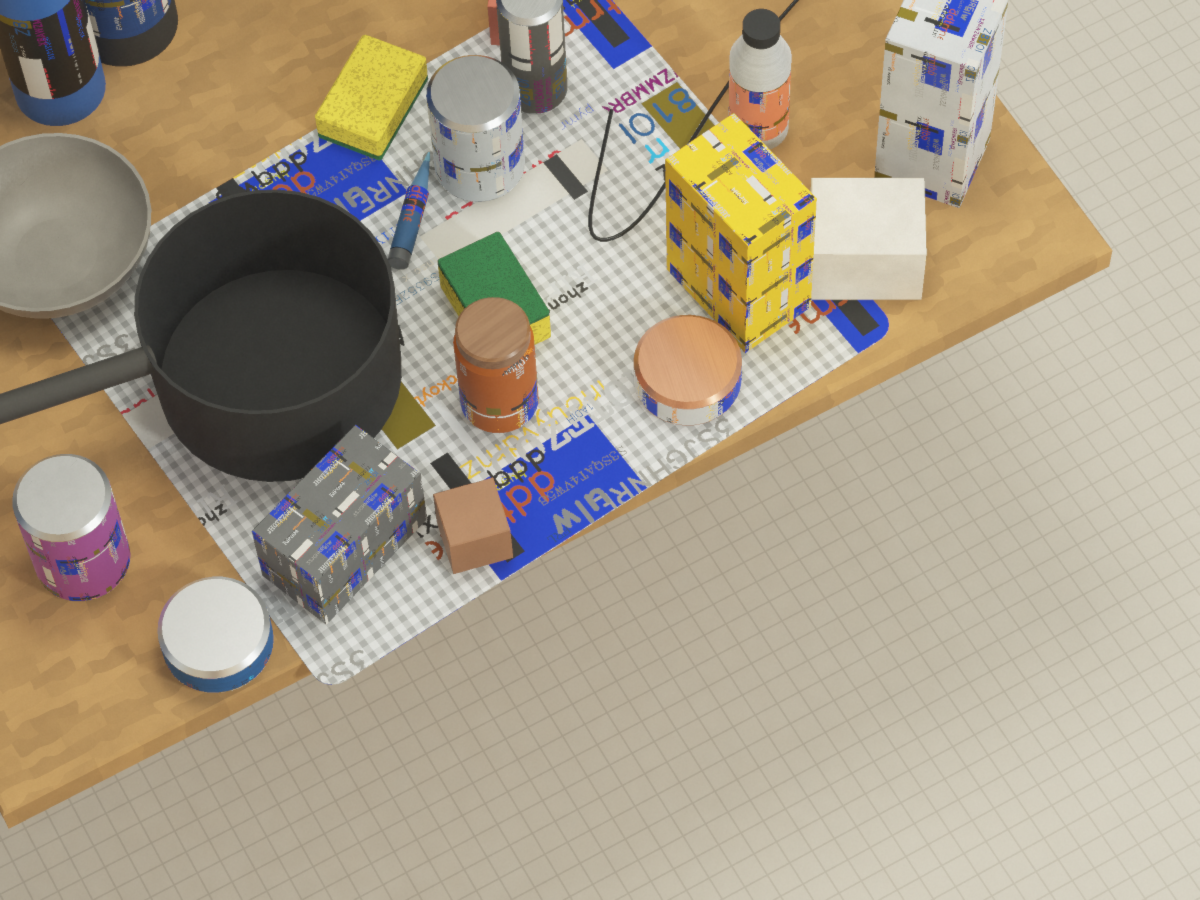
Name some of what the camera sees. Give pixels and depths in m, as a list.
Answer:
- can (476, 127): 2.784 m
- box (739, 232): 2.667 m

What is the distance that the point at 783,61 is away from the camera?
280.7 cm

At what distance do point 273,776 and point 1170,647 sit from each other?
2.795 feet

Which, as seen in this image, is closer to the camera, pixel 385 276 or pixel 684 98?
pixel 385 276

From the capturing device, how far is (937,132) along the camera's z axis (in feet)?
9.139

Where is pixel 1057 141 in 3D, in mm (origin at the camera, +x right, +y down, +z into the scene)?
(467, -315, 3610)

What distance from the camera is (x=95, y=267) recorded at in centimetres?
285.3

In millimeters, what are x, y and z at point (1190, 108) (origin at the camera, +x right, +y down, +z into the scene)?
(605, -350, 3625)

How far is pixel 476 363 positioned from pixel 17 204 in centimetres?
44.6

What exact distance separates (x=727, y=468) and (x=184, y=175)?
75.3 cm

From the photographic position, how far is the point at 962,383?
3.479 metres

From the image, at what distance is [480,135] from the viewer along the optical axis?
9.152 feet

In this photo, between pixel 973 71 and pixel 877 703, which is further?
pixel 877 703

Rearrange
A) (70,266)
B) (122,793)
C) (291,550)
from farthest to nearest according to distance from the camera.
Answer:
(122,793), (70,266), (291,550)

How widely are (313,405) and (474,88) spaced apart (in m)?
0.309

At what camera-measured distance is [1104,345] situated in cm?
349.5

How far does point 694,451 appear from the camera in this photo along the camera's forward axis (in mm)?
2765

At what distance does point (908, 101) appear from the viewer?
276.5 centimetres
